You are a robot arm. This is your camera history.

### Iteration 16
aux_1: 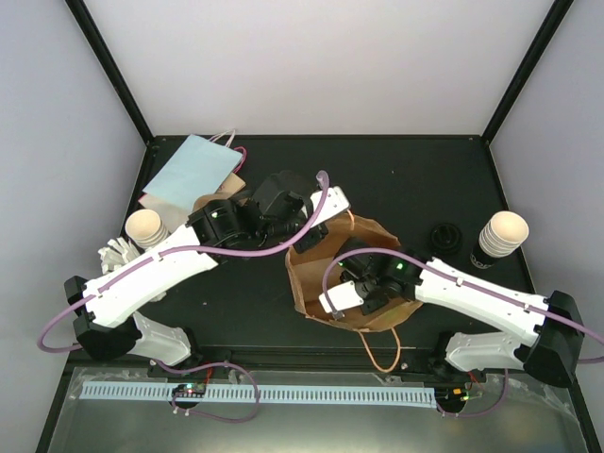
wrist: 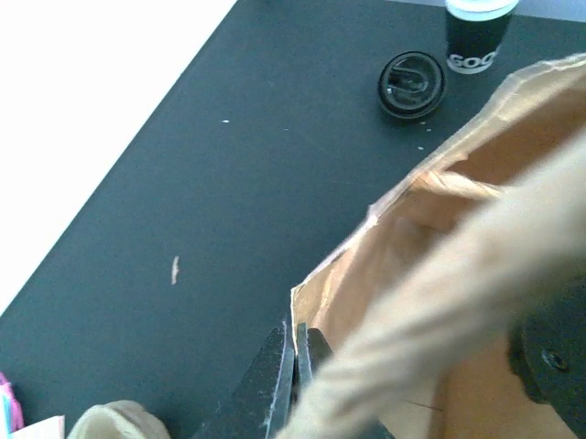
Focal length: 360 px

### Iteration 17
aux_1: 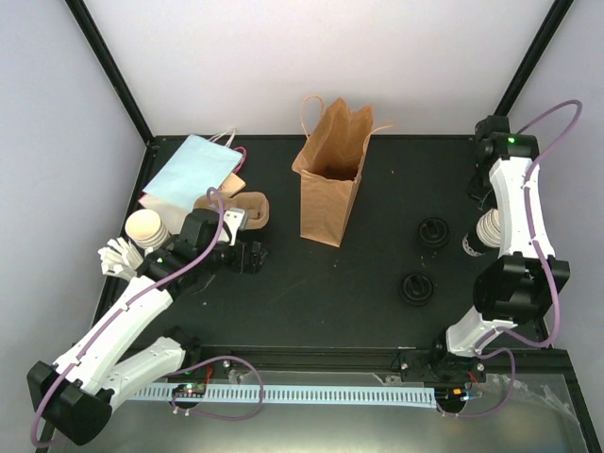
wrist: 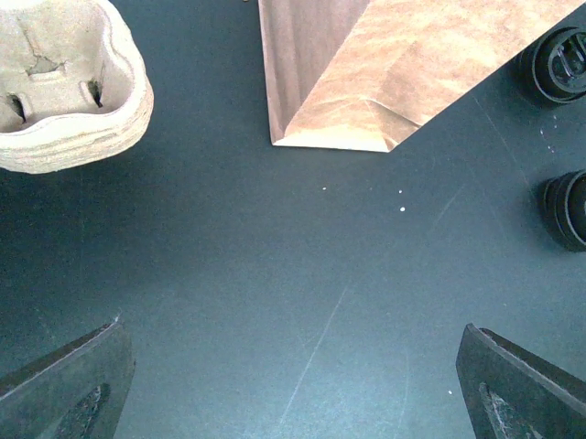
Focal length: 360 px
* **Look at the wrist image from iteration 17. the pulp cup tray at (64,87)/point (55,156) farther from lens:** the pulp cup tray at (64,87)
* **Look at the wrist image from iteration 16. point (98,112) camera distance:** 0.583 m
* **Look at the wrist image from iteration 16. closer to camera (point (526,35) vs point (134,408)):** point (134,408)
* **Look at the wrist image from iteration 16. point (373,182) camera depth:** 0.469 m
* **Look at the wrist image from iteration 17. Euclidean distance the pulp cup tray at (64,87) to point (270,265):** 0.187 m
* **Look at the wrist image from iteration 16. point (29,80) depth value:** 0.488 m
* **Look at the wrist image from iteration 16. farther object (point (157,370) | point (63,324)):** point (63,324)
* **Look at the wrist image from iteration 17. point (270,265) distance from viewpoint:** 0.280 m
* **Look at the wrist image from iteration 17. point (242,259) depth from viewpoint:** 0.274 m
